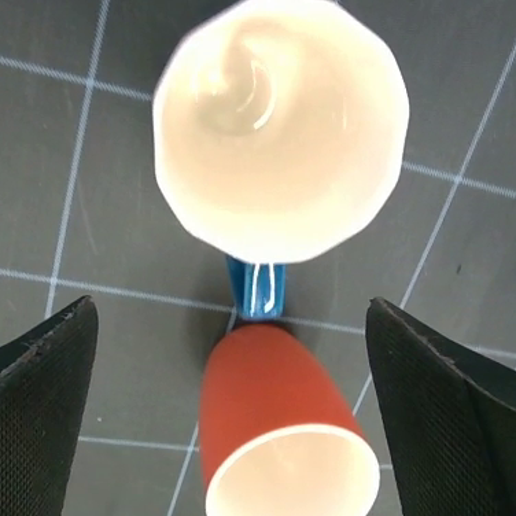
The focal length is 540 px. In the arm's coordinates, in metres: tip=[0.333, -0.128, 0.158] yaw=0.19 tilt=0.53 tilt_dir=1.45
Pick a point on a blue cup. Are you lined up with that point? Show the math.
Blue cup: pixel (258, 283)
Going straight down, the gripper lands at: (184, 177)
Error right in the picture ≈ 0.019 m
Error up in the picture ≈ -0.015 m
Picture right, in the arm's axes = (cos(yaw), sin(yaw)) = (cos(0.19), sin(0.19)) = (0.982, 0.189)
Picture up, in the arm's axes = (-sin(yaw), cos(yaw)) = (-0.189, 0.982)
Move = error right × picture right + error up × picture up = 0.019 × (0.982, 0.189) + (-0.015) × (-0.189, 0.982) = (0.021, -0.011) m
Target = tip + move = (0.333, -0.128) + (0.021, -0.011) = (0.354, -0.139) m
Distance to move = √(0.021² + (-0.011)²) = 0.024 m
Lined up (within 0.02 m)? 0.024 ≥ 0.02, so no
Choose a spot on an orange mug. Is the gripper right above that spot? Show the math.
Orange mug: pixel (288, 461)
Going straight down, the gripper lands at: (184, 177)
Error right in the picture ≈ 0.048 m
Error up in the picture ≈ -0.151 m
Picture right, in the arm's axes = (cos(yaw), sin(yaw)) = (cos(0.19), sin(0.19)) = (0.982, 0.189)
Picture up, in the arm's axes = (-sin(yaw), cos(yaw)) = (-0.189, 0.982)
Move = error right × picture right + error up × picture up = 0.048 × (0.982, 0.189) + (-0.151) × (-0.189, 0.982) = (0.076, -0.139) m
Target = tip + move = (0.333, -0.128) + (0.076, -0.139) = (0.409, -0.267) m
Distance to move = √(0.076² + (-0.139)²) = 0.158 m
Lined up (within 0.02 m)? 0.158 ≥ 0.02, so no
